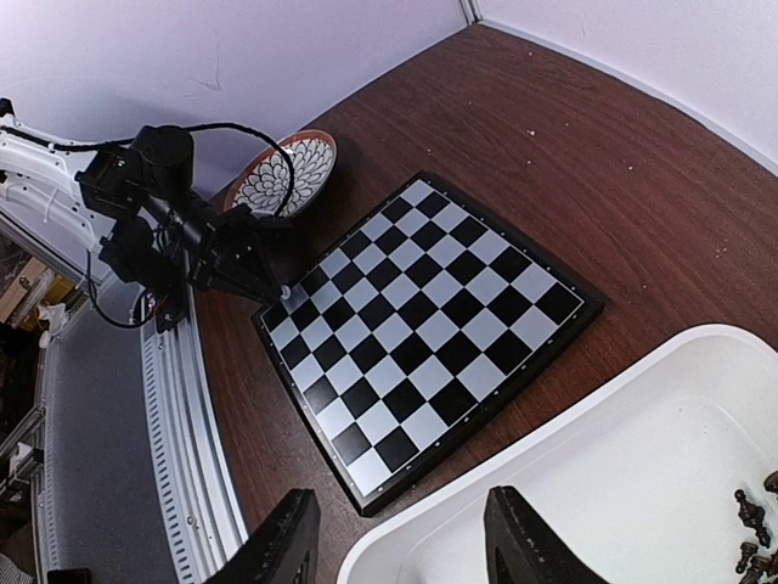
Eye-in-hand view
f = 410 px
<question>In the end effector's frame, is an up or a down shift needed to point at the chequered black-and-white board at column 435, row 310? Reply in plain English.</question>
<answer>The gripper should go down.</answer>
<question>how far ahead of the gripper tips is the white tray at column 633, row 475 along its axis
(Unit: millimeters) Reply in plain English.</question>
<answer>I'd say 120 millimeters.</answer>
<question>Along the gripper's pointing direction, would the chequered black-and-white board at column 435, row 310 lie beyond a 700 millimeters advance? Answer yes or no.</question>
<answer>No.</answer>
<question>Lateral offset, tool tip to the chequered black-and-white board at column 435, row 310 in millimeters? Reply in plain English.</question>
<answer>It's 36 millimeters right.</answer>
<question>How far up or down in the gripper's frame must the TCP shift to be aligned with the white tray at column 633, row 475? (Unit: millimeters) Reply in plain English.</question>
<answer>It's 150 millimeters down.</answer>
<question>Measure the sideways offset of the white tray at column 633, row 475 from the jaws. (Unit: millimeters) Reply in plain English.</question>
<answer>Best guess: 183 millimeters right.</answer>
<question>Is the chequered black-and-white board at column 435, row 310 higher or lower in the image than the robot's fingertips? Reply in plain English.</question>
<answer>The chequered black-and-white board at column 435, row 310 is higher in the image.</answer>
